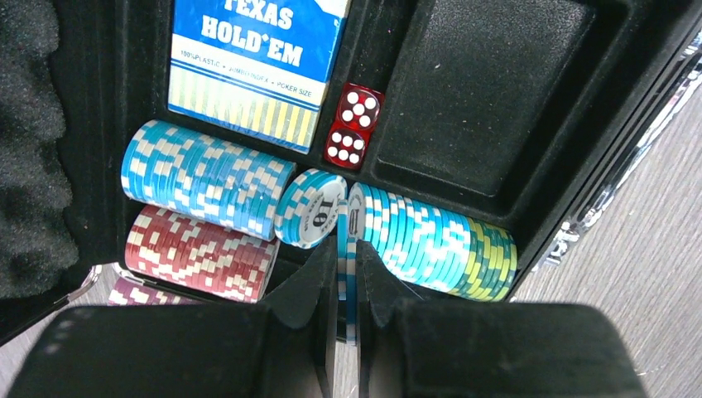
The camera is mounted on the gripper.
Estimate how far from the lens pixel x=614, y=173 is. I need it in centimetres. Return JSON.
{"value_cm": 17.5}
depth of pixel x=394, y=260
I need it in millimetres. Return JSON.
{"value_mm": 160}
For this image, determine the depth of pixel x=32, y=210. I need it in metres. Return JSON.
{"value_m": 0.155}
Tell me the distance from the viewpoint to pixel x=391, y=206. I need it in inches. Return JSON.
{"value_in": 6.4}
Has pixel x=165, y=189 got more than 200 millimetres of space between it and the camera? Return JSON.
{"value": false}
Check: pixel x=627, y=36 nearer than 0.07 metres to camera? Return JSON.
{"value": false}
